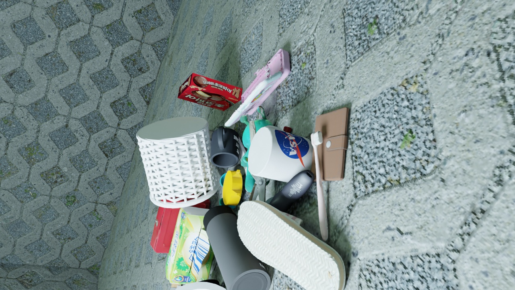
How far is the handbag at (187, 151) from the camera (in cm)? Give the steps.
Edges: (153, 151), (210, 150)
Actual size ≈ 17.2 cm
Size in the image = sqrt((210 - 153)^2 + (151 - 150)^2) = 57 px
Focal length ≈ 370 px
Depth = focal length * actual size / size in the image = 370 * 17.2 / 57 = 111.6 cm
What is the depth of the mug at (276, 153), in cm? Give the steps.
Edges: (248, 153), (312, 154)
Actual size ≈ 12.3 cm
Size in the image = sqrt((312 - 248)^2 + (154 - 153)^2) = 64 px
Depth = focal length * actual size / size in the image = 370 * 12.3 / 64 = 71.1 cm
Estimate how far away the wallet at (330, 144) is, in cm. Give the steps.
Edges: (333, 110), (330, 181)
Actual size ≈ 12.0 cm
Size in the image = sqrt((333 - 330)^2 + (181 - 110)^2) = 71 px
Depth = focal length * actual size / size in the image = 370 * 12.0 / 71 = 62.5 cm
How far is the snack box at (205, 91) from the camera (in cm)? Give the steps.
Edges: (181, 84), (239, 101)
Actual size ≈ 17.9 cm
Size in the image = sqrt((239 - 181)^2 + (101 - 84)^2) = 60 px
Depth = focal length * actual size / size in the image = 370 * 17.9 / 60 = 110.4 cm
